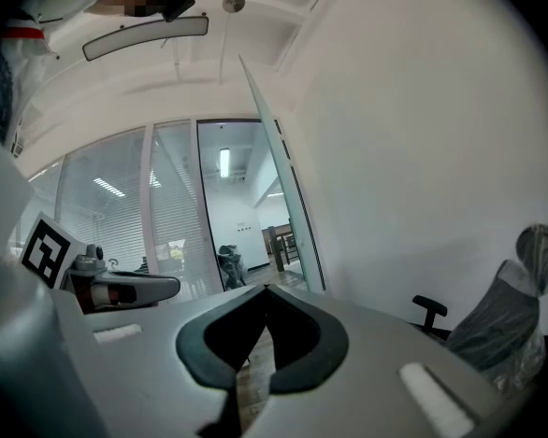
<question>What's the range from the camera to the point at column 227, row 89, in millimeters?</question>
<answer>Roughly 1201 mm from the viewpoint.</answer>
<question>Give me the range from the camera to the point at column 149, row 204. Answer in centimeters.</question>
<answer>Approximately 81.0 cm.</answer>
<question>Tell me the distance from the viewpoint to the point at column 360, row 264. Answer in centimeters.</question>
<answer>Close to 108.0 cm.</answer>
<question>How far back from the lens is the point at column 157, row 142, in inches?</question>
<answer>35.1 in, roughly.</answer>
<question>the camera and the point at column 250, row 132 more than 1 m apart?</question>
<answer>yes</answer>
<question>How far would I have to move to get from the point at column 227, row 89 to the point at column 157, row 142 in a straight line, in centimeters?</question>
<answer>Close to 99.3 cm.</answer>
